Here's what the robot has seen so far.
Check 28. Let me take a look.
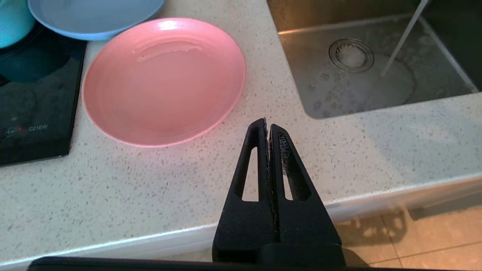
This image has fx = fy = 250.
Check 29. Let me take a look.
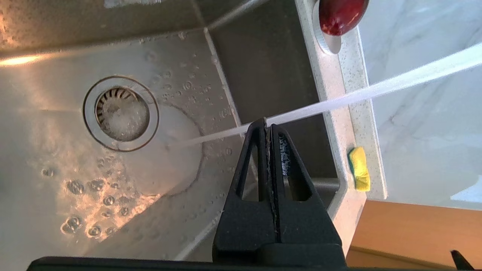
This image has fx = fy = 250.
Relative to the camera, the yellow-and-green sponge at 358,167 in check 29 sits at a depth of 20.0 in.
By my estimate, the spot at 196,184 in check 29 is 18.2 in from the camera.
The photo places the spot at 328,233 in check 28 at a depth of 3.0 in.
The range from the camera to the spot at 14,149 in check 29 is 10.5 in.
